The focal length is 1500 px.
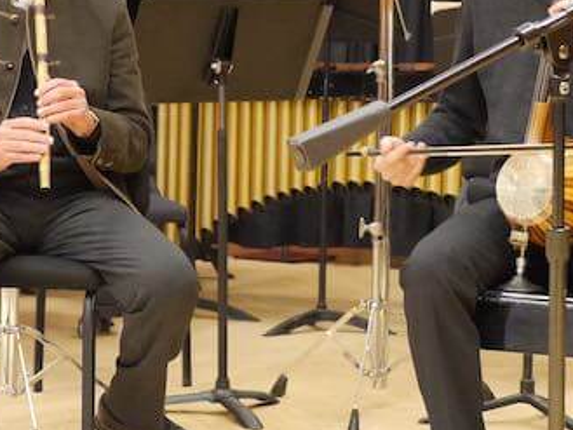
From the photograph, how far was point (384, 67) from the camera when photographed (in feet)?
14.0

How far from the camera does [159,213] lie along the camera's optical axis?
499 cm

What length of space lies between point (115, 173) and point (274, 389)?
1.12m

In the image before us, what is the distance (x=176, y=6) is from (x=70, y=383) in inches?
51.1

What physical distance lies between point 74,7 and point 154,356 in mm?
894

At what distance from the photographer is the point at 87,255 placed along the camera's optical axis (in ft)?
11.4

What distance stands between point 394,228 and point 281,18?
3708 mm

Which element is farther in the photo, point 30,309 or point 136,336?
point 30,309

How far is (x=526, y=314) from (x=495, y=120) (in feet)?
1.74

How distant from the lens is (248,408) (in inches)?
173

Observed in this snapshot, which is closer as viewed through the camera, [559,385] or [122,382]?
[559,385]

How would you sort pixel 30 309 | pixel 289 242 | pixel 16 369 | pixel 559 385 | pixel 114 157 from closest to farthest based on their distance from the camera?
pixel 559 385 < pixel 114 157 < pixel 16 369 < pixel 30 309 < pixel 289 242

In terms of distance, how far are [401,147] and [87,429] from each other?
1.10 meters

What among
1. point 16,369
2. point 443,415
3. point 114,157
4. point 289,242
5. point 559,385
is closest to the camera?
point 559,385

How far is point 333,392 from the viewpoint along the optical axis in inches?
186

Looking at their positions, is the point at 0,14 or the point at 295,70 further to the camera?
the point at 295,70

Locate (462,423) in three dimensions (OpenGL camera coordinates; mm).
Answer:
(352, -418, -3020)

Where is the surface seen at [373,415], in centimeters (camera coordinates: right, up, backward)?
(25, -58, -441)

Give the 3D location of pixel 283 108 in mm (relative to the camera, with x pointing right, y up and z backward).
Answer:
(-16, 474, -6687)

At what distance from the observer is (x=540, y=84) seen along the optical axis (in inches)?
118

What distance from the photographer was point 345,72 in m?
7.17

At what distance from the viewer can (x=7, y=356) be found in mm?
4198

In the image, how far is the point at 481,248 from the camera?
312 cm
